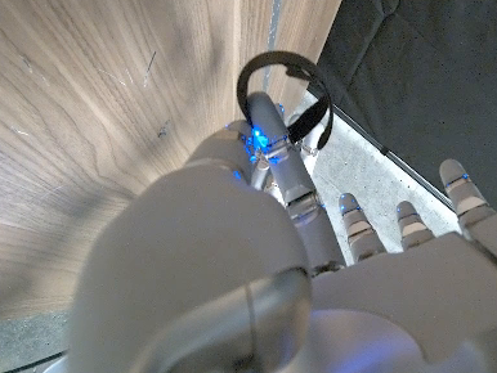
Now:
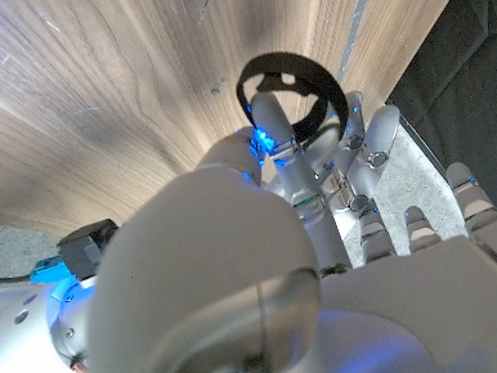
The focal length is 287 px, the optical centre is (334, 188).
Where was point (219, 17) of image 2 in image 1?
[160, 74]
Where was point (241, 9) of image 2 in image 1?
[178, 62]
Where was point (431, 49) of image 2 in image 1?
[338, 32]
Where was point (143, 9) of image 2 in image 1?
[97, 91]
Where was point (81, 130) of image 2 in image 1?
[48, 210]
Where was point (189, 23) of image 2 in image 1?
[136, 88]
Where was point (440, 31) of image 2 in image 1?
[343, 16]
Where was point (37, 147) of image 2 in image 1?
[10, 240]
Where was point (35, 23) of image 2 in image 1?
[7, 136]
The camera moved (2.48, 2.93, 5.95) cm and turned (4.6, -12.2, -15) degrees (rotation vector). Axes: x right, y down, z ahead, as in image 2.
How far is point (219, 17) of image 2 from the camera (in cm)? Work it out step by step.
Match in image 1: (160, 74)
Lens distortion: small, but non-square pixels can throw off triangulation
Estimated depth ≈ 25.4 cm
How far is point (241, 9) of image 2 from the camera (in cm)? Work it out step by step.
Match in image 1: (178, 62)
Lens distortion: small, but non-square pixels can throw off triangulation
Estimated depth ≈ 26.2 cm
